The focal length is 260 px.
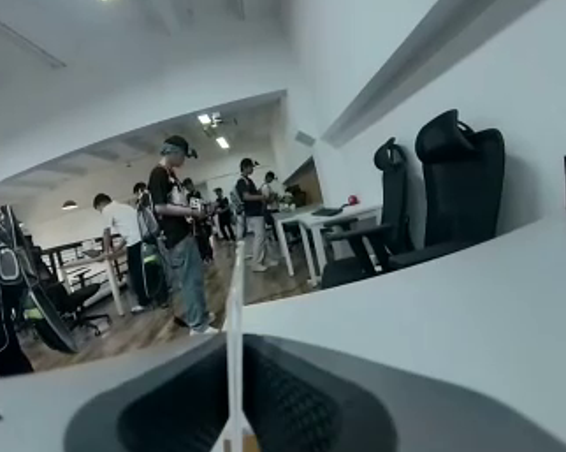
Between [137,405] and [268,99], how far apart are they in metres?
3.298

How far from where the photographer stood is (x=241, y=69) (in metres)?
2.705

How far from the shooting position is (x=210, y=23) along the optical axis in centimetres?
260.6

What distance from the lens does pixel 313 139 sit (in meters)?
2.823

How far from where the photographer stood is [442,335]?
0.326 metres

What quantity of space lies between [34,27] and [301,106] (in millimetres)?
3165

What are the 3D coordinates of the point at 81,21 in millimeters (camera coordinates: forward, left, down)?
(1974, 2183, -2270)

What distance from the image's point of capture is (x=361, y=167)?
2282 mm

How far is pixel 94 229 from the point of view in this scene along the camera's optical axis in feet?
13.815

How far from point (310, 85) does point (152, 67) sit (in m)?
1.882

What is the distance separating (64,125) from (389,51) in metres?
3.647

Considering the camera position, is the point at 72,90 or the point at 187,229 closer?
the point at 187,229

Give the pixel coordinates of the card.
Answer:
(236, 366)

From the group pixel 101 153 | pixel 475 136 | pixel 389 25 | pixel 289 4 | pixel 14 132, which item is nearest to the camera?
pixel 475 136

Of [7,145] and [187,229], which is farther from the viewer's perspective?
[7,145]

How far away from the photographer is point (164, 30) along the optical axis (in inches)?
100.80

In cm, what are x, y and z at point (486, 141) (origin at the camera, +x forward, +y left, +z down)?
(76.6, -68.3, -26.8)

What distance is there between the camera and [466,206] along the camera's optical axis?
918 mm
